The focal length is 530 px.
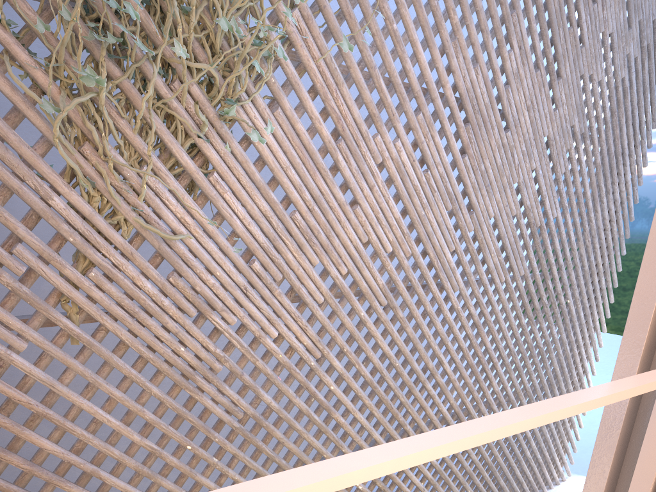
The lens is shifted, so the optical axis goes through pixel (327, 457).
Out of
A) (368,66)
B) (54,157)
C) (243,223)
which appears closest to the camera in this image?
(243,223)

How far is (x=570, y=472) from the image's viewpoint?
4.52 meters

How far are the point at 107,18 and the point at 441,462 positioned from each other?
251 cm

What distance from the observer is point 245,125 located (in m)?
1.62

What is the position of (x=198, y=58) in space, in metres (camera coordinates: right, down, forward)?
(-0.36, -1.12, 1.47)

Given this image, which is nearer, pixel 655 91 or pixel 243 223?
pixel 243 223

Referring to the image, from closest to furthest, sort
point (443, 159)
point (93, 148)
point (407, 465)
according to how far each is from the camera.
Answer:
1. point (407, 465)
2. point (93, 148)
3. point (443, 159)

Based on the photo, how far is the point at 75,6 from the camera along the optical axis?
1191 mm

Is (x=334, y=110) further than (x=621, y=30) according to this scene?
No

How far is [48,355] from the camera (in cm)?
151

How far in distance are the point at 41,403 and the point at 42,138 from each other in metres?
0.70

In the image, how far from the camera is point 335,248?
203cm

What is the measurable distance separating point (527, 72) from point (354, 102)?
1.13 m

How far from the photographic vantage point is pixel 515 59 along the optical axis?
237 centimetres

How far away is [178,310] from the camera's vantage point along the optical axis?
1.67 meters

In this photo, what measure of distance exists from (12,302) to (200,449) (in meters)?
0.73

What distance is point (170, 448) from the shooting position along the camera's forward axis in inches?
132

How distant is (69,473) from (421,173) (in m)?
2.43

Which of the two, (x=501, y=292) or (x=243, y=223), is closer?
(x=243, y=223)

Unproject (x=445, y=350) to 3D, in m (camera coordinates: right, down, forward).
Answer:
(0.63, -0.58, 2.84)

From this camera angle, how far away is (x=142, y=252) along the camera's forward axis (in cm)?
286

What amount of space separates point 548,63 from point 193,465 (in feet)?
8.35

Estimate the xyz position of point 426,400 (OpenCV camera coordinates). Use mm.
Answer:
(532, -310, 2854)
